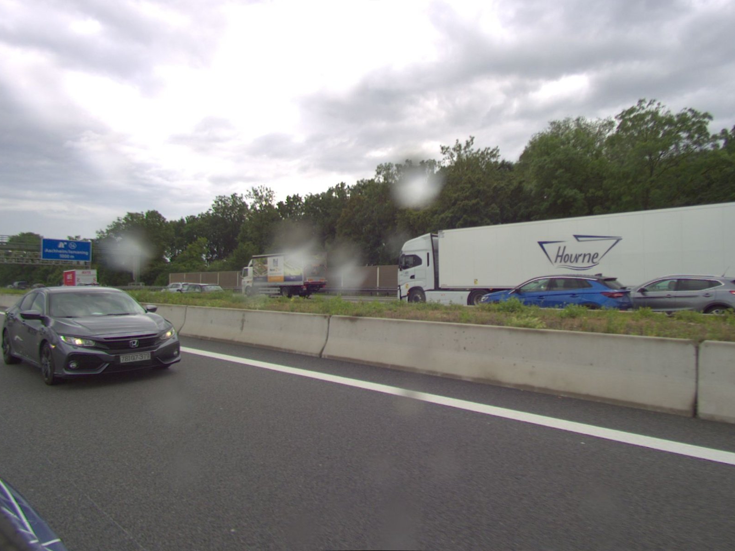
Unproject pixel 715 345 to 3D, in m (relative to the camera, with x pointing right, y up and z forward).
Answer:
(3.76, -0.73, 4.87)

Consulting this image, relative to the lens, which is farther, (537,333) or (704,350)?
(537,333)

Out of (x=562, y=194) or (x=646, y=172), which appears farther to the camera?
(x=562, y=194)

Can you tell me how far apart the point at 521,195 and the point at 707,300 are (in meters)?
29.9

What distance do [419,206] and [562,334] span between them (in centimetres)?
3871

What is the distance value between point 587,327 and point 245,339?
23.9 feet

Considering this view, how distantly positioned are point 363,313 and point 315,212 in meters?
68.1

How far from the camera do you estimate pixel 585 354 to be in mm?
5693

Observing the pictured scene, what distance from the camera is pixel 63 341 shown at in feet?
29.0

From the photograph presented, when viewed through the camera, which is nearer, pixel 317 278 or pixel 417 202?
pixel 317 278

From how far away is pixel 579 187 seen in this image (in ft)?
124

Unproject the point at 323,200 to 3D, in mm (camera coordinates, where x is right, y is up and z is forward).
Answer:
(-6971, 11658, 73370)

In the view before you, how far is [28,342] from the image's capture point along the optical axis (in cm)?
839

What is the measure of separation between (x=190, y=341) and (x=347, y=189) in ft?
199

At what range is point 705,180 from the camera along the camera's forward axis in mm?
31252

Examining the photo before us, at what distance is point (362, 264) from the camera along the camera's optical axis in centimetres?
4784

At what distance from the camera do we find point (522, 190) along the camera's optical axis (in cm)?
4041

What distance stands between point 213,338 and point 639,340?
9427 millimetres

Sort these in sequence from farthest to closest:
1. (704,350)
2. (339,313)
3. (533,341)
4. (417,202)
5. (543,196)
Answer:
1. (417,202)
2. (543,196)
3. (339,313)
4. (533,341)
5. (704,350)

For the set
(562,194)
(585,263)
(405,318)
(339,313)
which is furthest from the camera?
(562,194)

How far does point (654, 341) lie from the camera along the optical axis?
5181 mm

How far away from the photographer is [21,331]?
27.6 feet

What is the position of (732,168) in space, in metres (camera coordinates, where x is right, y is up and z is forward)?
(26.76, 7.62, 33.00)
